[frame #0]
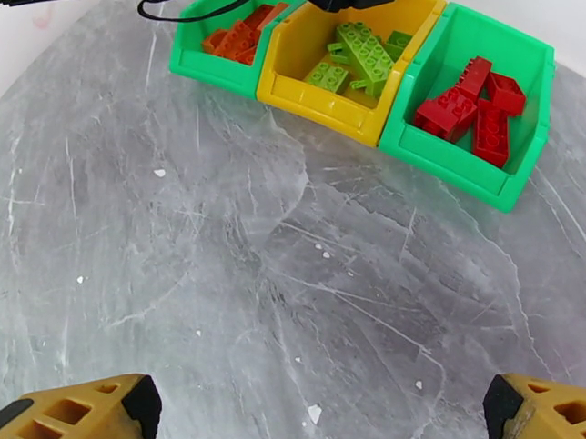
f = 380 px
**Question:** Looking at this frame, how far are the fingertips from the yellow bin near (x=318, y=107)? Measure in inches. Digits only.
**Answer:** 10.4

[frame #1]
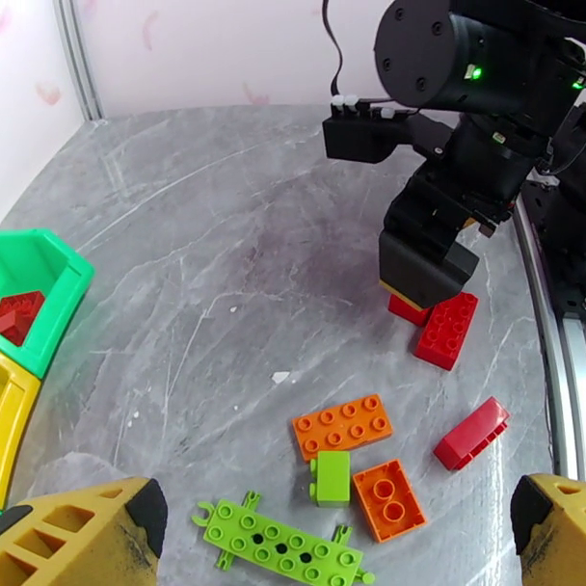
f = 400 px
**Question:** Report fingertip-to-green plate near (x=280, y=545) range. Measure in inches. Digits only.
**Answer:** 6.5

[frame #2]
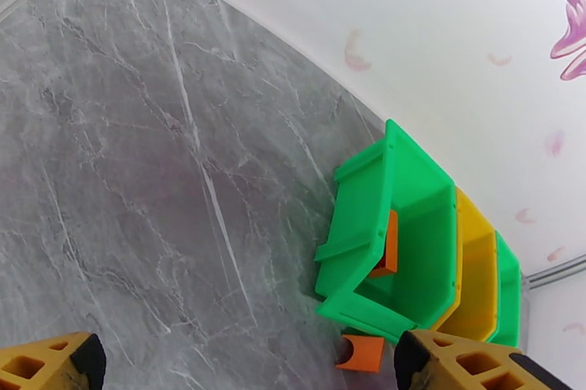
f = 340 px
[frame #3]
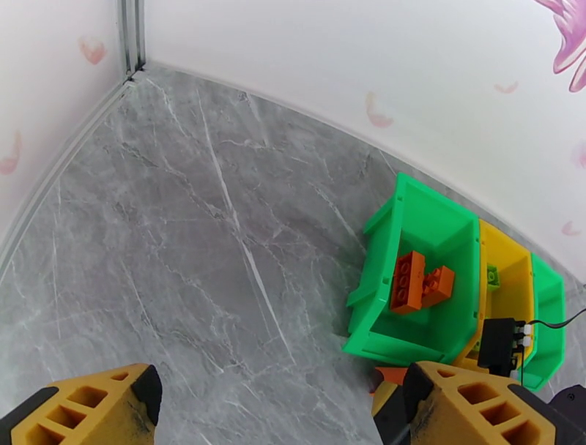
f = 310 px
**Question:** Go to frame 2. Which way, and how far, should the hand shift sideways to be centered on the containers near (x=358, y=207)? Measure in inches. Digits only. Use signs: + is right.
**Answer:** 3.6

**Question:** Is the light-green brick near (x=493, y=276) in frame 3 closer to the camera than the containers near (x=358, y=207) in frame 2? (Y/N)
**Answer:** N

